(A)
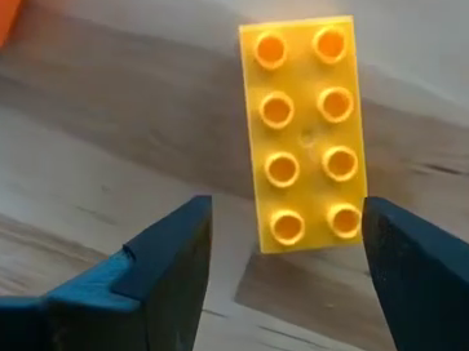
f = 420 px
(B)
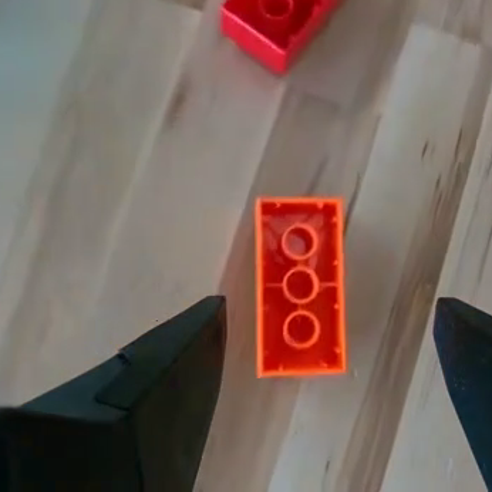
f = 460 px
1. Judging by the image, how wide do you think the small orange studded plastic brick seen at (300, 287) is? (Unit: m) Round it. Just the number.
0.03
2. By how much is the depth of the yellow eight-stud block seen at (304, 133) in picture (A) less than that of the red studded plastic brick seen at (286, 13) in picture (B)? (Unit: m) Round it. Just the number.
0.07
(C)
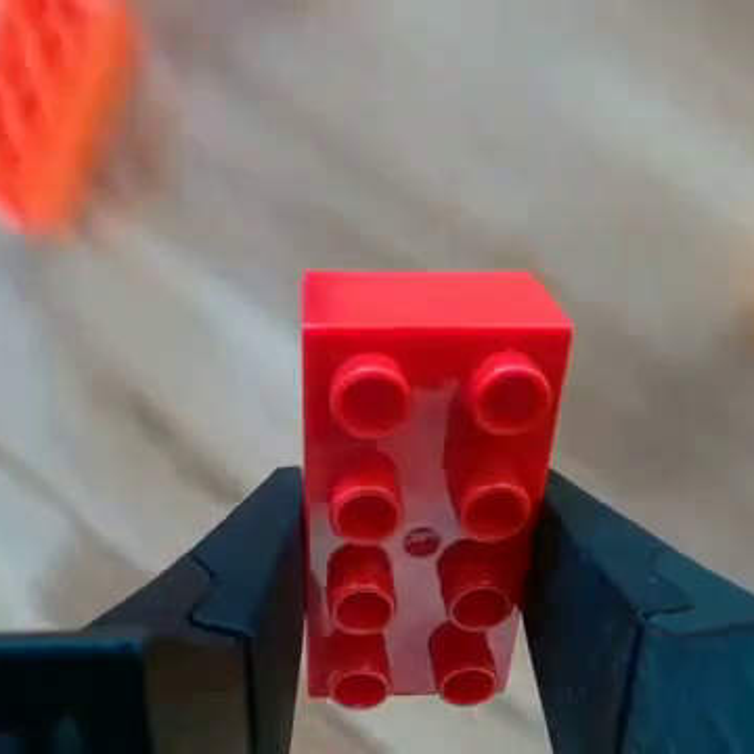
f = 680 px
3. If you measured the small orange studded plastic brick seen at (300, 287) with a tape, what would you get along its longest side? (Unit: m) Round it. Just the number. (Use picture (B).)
0.06
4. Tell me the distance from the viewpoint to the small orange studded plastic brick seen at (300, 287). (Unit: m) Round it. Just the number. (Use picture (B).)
0.17
